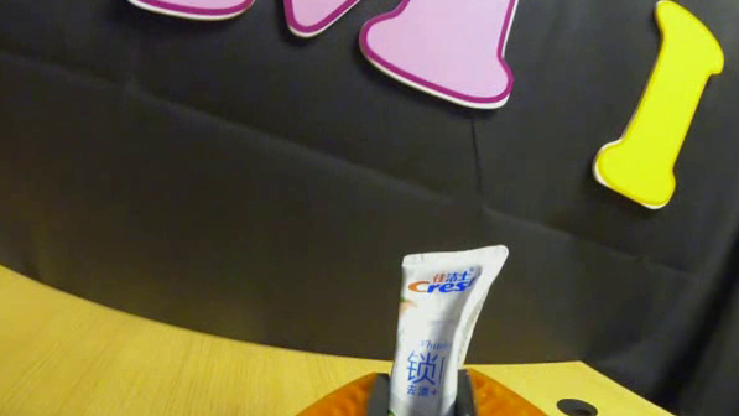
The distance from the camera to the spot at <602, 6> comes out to 34.7 cm.
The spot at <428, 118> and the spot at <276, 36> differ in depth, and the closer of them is the spot at <276, 36>.
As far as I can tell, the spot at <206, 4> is 26.5 cm from the camera.
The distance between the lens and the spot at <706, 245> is 48.6 cm.
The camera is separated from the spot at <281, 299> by 37.2 cm.
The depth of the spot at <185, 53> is 27.8 cm.
